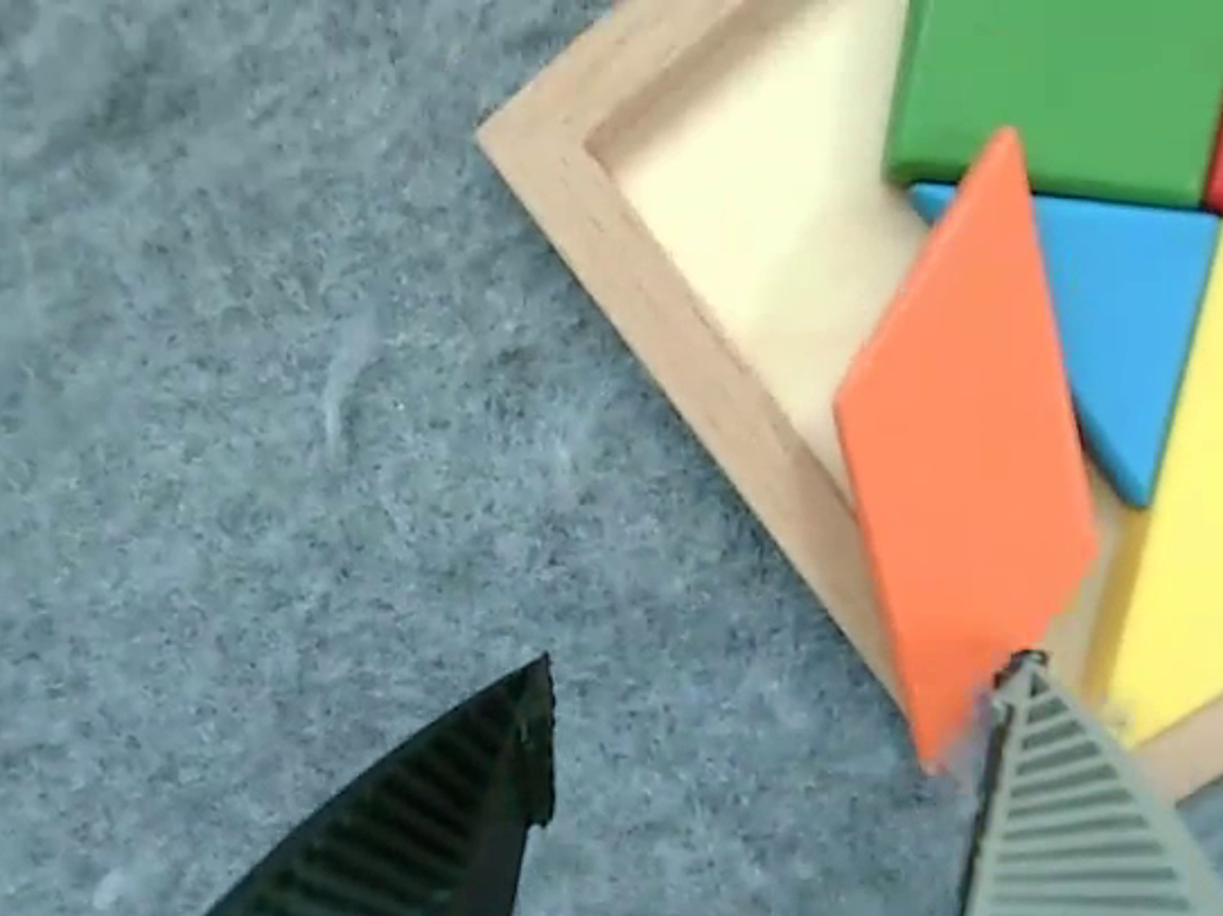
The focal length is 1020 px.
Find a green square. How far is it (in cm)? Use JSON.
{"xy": [1111, 89], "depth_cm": 11.3}
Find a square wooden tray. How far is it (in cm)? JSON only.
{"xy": [693, 152], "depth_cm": 12.7}
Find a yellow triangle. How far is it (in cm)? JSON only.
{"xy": [1221, 592], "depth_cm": 12.5}
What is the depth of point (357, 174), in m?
0.134
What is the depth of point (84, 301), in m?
0.142
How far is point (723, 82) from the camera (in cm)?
12.5
